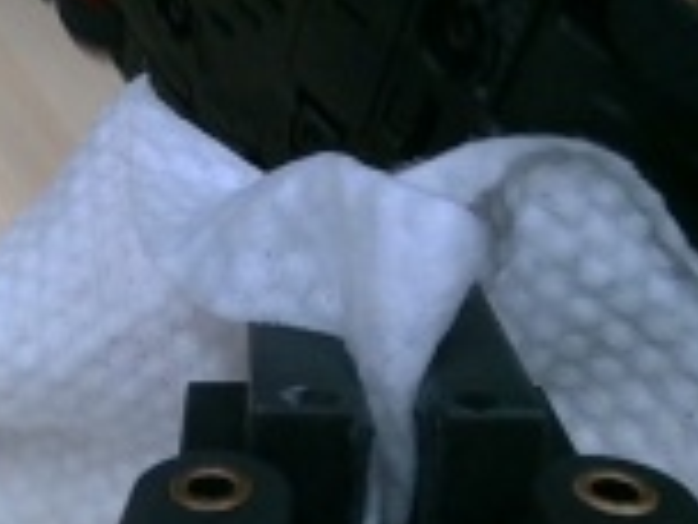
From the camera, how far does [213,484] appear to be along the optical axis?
0.234 feet

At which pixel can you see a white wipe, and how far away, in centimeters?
(590, 310), 9.2 centimeters

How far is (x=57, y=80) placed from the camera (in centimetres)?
16.0

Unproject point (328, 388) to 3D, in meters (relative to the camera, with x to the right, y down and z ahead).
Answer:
(-0.002, 0.010, 0.079)

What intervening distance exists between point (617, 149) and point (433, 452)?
0.117ft

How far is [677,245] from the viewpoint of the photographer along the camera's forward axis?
0.292 feet

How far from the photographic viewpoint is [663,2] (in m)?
0.08

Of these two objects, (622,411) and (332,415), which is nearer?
(332,415)

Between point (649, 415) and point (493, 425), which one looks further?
point (649, 415)

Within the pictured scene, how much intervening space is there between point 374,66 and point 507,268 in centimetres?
2.6

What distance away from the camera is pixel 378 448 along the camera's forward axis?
0.282 ft

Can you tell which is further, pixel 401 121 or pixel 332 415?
pixel 401 121

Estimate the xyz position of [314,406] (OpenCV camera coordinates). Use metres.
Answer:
(-0.003, 0.011, 0.076)

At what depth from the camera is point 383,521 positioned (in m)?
0.09

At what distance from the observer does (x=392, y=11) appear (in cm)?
9.7

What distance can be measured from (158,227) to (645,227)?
4.5cm

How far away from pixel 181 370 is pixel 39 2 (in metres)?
0.10

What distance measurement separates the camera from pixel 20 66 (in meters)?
0.16
